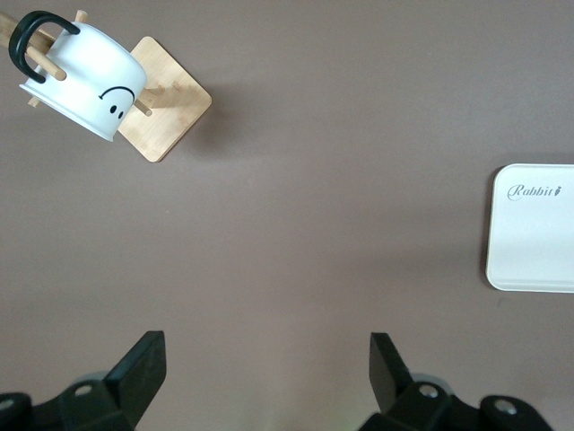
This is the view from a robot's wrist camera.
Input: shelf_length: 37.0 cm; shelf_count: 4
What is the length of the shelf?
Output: The shelf is 37.0 cm long.
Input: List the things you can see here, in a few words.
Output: Mug, wooden stand, white rounded item, gripper fingers
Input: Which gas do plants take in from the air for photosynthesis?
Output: Plants take in carbon dioxide for photosynthesis.
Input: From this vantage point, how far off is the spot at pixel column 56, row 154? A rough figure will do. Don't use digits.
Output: Six hundred forty-five millimetres
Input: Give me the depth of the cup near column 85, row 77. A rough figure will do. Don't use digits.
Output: Three hundred thirty-two millimetres
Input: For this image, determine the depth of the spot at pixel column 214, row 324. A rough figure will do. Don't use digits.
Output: Six hundred sixty-two millimetres
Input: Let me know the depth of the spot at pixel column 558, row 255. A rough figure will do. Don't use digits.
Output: Six hundred two millimetres
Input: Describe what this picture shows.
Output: A white mug with a black handle and a smiley face hangs on a wooden stand on a plain brownish-grey surface, with a white rounded item at the right edge and two dark gripper fingers at the bottom.
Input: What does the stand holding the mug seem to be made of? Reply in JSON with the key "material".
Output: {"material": "wood"}
